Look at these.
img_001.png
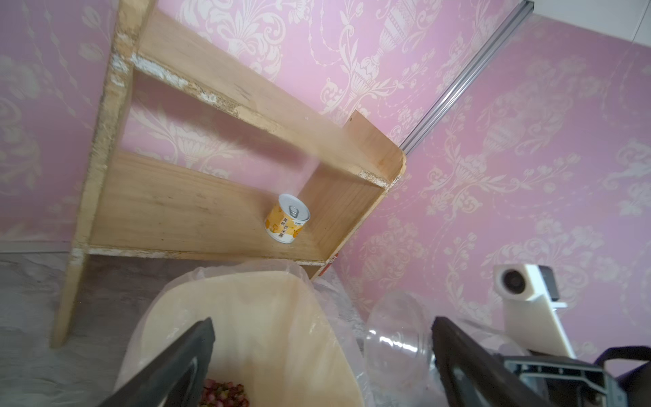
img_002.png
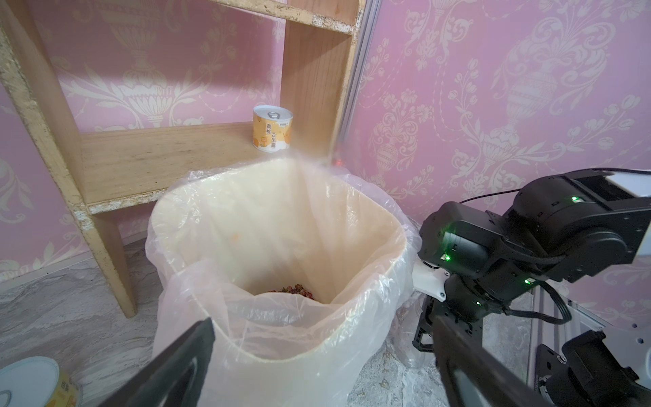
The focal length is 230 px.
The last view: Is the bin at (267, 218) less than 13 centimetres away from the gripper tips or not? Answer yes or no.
no

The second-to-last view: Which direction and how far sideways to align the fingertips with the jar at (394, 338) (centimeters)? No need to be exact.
right 5 centimetres

